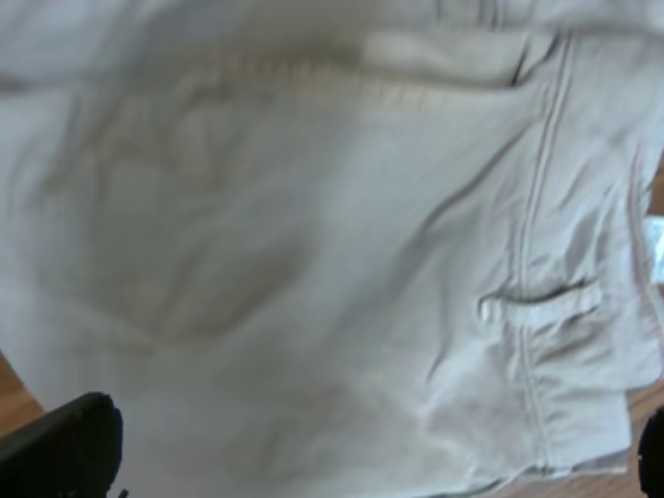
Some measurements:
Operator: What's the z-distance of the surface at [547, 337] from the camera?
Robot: approximately 296 mm
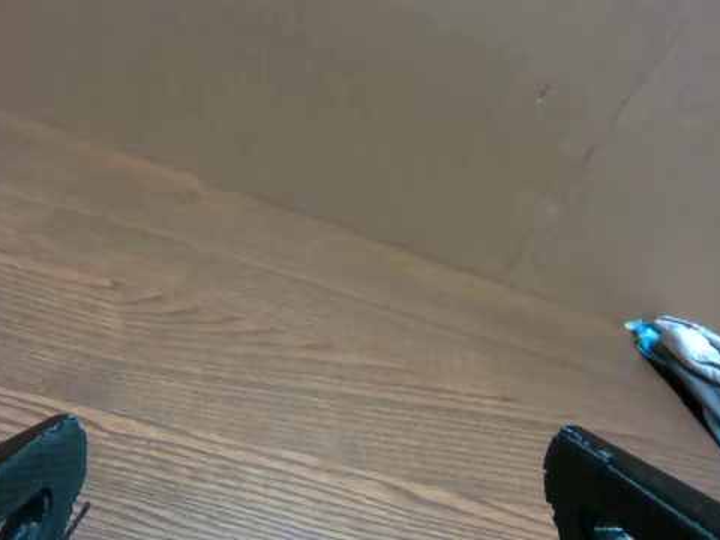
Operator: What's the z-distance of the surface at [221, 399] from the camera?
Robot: approximately 315 mm
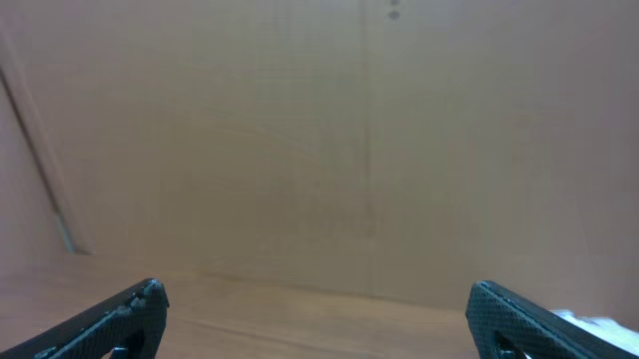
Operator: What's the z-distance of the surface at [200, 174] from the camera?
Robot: approximately 708 mm
